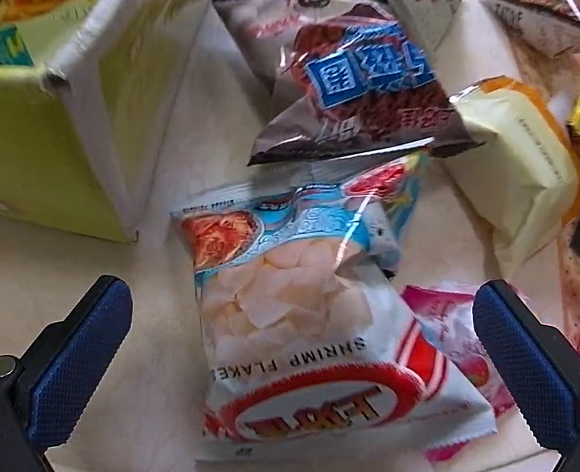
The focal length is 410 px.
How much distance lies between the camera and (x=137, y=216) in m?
0.16

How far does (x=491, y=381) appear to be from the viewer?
16.0cm

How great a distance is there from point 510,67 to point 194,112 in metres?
0.25

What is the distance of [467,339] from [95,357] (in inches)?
5.61

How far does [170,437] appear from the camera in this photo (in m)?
0.16

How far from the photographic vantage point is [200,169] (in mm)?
195

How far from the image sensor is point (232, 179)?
7.77 inches

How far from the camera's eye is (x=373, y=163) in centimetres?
17.3

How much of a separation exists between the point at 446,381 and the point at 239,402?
0.220ft

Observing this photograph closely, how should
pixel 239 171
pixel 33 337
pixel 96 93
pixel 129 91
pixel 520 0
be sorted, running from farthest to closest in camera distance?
pixel 520 0, pixel 239 171, pixel 33 337, pixel 129 91, pixel 96 93

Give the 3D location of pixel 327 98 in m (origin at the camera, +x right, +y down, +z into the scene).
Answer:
(0.015, -0.054, 0.155)

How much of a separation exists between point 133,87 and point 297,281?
0.07 metres

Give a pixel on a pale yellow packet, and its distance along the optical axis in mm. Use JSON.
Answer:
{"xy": [523, 165], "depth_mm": 187}

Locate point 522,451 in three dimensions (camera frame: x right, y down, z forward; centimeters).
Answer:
(13.4, 13.5, 19.0)

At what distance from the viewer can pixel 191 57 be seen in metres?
0.21

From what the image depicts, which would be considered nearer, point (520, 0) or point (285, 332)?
point (285, 332)

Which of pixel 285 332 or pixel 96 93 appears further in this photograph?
pixel 285 332

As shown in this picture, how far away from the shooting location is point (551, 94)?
0.27 metres

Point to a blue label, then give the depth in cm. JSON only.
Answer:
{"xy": [358, 79], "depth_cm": 15.6}
